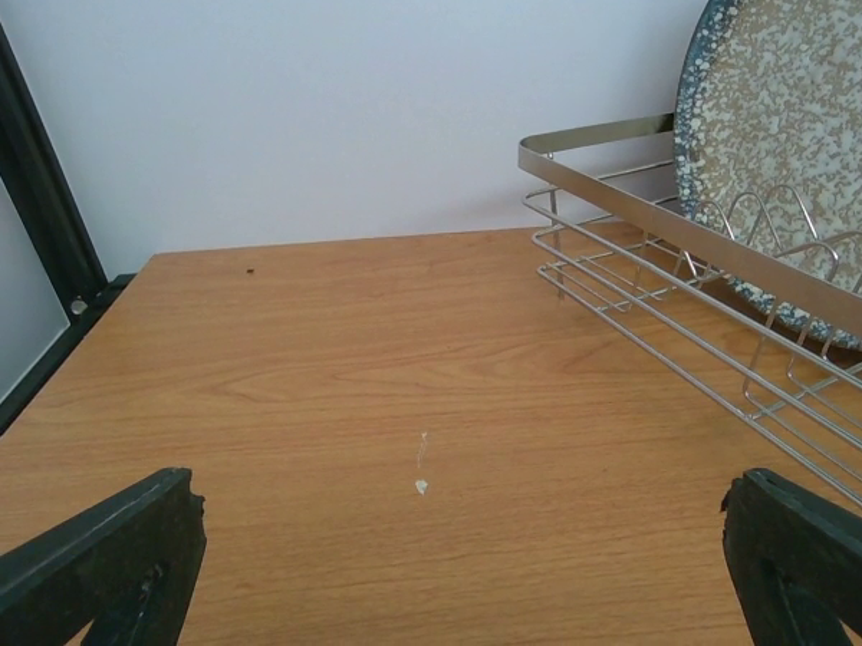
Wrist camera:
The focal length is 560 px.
Question: How much should the hand move in the plane normal to the approach direction to point right at the speckled plate near (799, 94)? In centimeters, please. Just the number. Use signs: + is left and up.
Answer: [-20.4, 4.6]

Question: What is the remaining forward travel for the fingers to reach the speckled plate near (799, 94)? In centimeters, please. Just the number.
Answer: 29.0

Question: Say whether the arm needs to shift left or right to align with the dish rack near (848, 409).
Answer: right

Question: What is the projected distance from the fingertips to the dish rack near (848, 409) along the approach direction? In centimeters, please. Just the number.
Answer: 17.3

